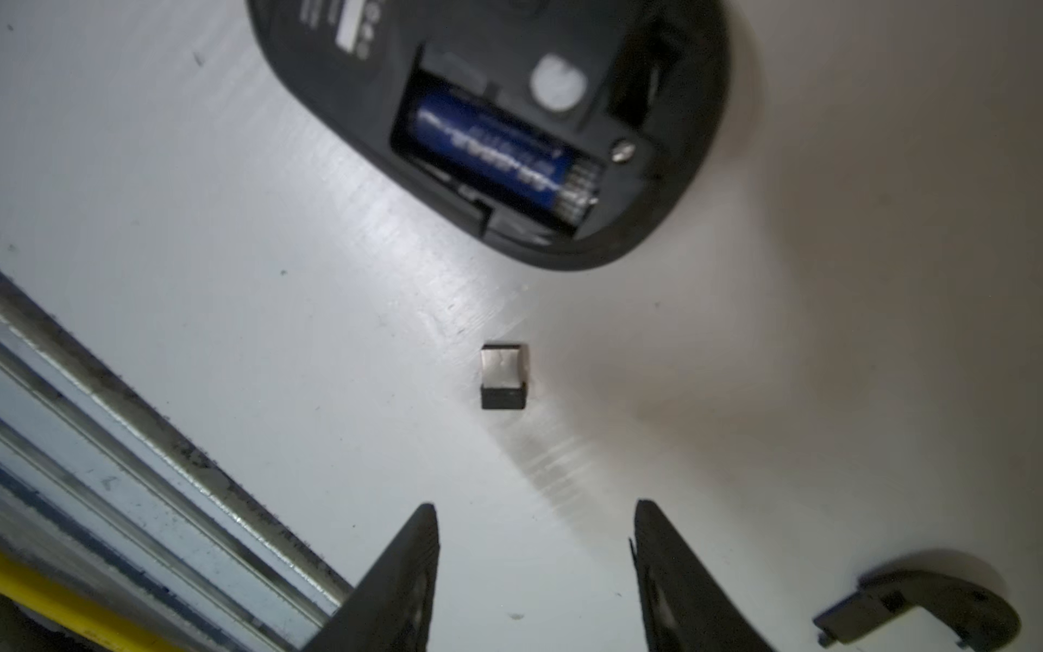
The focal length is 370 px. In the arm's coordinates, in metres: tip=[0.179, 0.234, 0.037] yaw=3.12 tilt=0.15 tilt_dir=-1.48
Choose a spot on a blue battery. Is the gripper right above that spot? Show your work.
Blue battery: at (496, 153)
Going straight down, the gripper lands at: (527, 446)
Gap right in the picture ≈ -0.007 m
Gap up in the picture ≈ 0.086 m
Picture right, in the arm's axes = (cos(yaw), sin(yaw)) = (cos(3.12), sin(3.12)) = (-1.000, 0.022)
Picture up, in the arm's axes = (-sin(yaw), cos(yaw)) = (-0.022, -1.000)
Move = gap right · picture right + gap up · picture up = -0.007 · (-1.000, 0.022) + 0.086 · (-0.022, -1.000) = (0.005, -0.086) m
Goal = tip + move = (0.179, 0.234) + (0.005, -0.086) = (0.184, 0.148) m
Distance to move = √(0.005² + (-0.086)²) = 0.086 m
Lined up (within 0.02 m)? 0.086 ≥ 0.02, so no
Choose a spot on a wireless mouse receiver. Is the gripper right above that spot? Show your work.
Wireless mouse receiver: at (504, 375)
Going straight down, the gripper lands at: (527, 446)
Gap right in the picture ≈ -0.007 m
Gap up in the picture ≈ 0.029 m
Picture right, in the arm's axes = (cos(yaw), sin(yaw)) = (cos(3.12), sin(3.12)) = (-1.000, 0.022)
Picture up, in the arm's axes = (-sin(yaw), cos(yaw)) = (-0.022, -1.000)
Move = gap right · picture right + gap up · picture up = -0.007 · (-1.000, 0.022) + 0.029 · (-0.022, -1.000) = (0.006, -0.029) m
Goal = tip + move = (0.179, 0.234) + (0.006, -0.029) = (0.185, 0.205) m
Distance to move = √(0.006² + (-0.029)²) = 0.030 m
Lined up (within 0.02 m)? 0.030 ≥ 0.02, so no
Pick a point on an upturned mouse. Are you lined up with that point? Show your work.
Upturned mouse: at (315, 85)
Going straight down, the gripper lands at: (527, 446)
Gap right in the picture ≈ -0.045 m
Gap up in the picture ≈ 0.098 m
Picture right, in the arm's axes = (cos(yaw), sin(yaw)) = (cos(3.12), sin(3.12)) = (-1.000, 0.022)
Picture up, in the arm's axes = (-sin(yaw), cos(yaw)) = (-0.022, -1.000)
Move = gap right · picture right + gap up · picture up = -0.045 · (-1.000, 0.022) + 0.098 · (-0.022, -1.000) = (0.043, -0.099) m
Goal = tip + move = (0.179, 0.234) + (0.043, -0.099) = (0.222, 0.135) m
Distance to move = √(0.043² + (-0.099)²) = 0.108 m
Lined up (within 0.02 m)? 0.108 ≥ 0.02, so no
